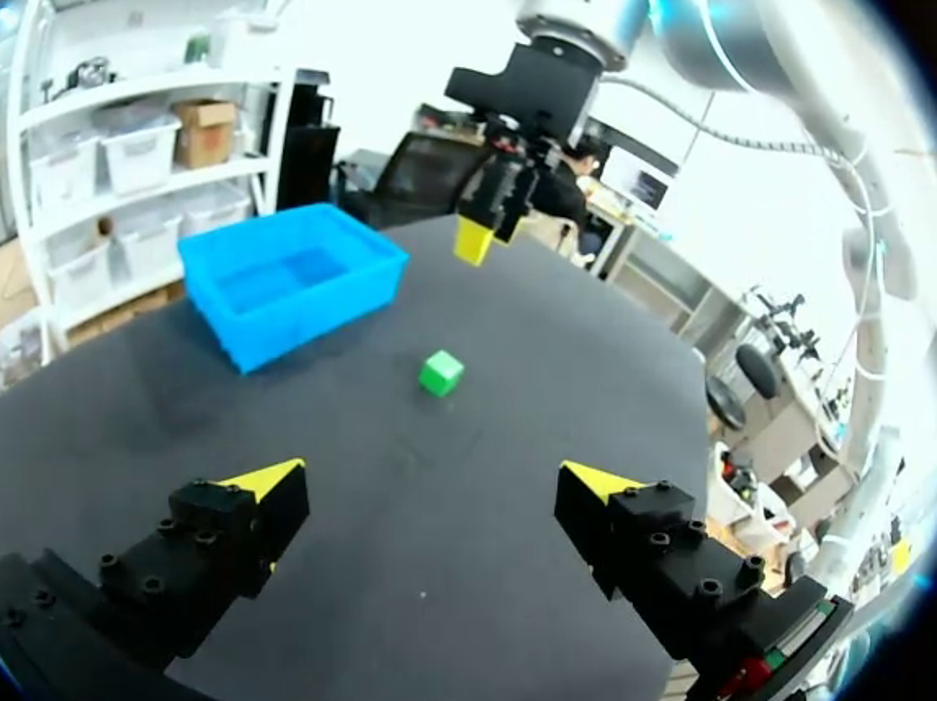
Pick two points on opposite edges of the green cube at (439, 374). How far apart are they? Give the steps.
Real span ≈ 4.1 cm
Edge pixels: (426, 388), (455, 359)
Apparent span = √((455 - 426)² + (388 - 359)²) = 41 px
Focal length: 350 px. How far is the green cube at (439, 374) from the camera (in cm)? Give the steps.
Depth = focal length × real span / apparent span = 350 × 4.1 / 41 = 35.0 cm
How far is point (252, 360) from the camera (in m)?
0.294
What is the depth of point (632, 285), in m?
2.486
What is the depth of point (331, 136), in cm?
149.9
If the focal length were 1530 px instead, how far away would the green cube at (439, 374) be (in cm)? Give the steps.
Depth = focal length × real span / apparent span = 1530 × 4.1 / 41 = 153.0 cm
